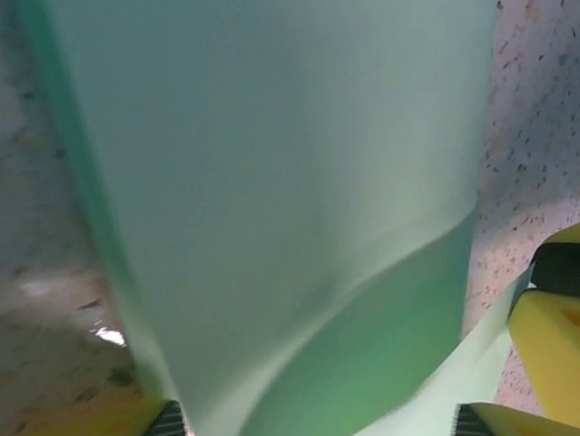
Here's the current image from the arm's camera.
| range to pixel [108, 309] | 0.083 metres |
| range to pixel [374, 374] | 0.137 metres |
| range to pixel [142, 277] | 0.085 metres |
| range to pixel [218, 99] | 0.082 metres |
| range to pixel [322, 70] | 0.092 metres |
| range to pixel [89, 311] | 0.082 metres |
